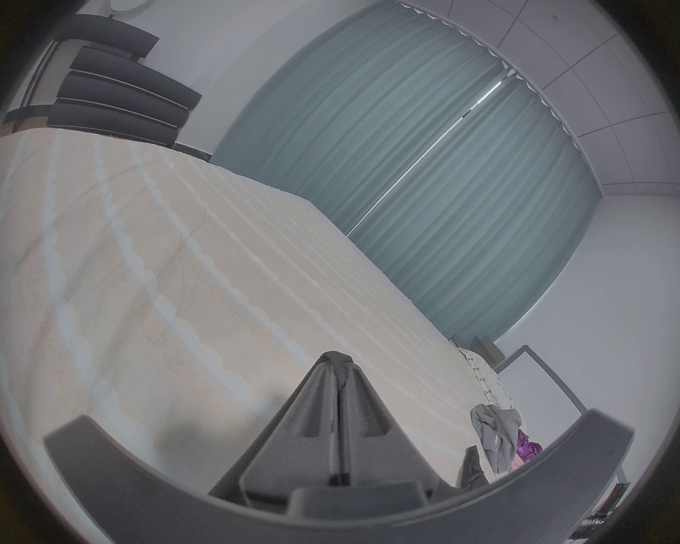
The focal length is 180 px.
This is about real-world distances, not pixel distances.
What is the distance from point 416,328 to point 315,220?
63.5 centimetres

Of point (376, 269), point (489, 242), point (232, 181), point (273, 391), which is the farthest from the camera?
point (489, 242)

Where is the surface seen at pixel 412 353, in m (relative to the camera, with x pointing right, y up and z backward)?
(0.191, -0.212, -0.438)

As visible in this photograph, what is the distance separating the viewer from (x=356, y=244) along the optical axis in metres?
1.436

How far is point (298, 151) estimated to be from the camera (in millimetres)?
1345

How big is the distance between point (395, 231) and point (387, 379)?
1241 millimetres

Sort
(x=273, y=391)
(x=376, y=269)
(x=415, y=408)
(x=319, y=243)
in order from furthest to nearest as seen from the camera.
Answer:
(x=376, y=269)
(x=319, y=243)
(x=415, y=408)
(x=273, y=391)

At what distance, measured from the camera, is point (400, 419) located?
21.1cm

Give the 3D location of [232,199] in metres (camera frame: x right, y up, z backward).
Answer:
(-0.231, 0.158, -0.348)

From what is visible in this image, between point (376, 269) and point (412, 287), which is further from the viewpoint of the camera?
point (412, 287)

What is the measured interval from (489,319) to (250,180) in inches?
78.28

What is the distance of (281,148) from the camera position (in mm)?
1364

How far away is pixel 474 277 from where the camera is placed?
1.299 metres

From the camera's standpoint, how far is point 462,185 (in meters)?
1.167

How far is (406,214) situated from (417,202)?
0.126 metres

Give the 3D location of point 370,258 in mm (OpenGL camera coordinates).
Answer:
(244, 112, -1439)

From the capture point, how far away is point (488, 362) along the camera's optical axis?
120.0 centimetres

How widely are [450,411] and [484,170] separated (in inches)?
63.90

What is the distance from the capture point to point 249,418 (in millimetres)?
103

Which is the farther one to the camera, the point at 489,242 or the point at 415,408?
the point at 489,242

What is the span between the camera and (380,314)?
0.481 m

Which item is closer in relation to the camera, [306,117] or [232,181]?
[232,181]

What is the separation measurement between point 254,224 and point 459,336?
1.806 metres
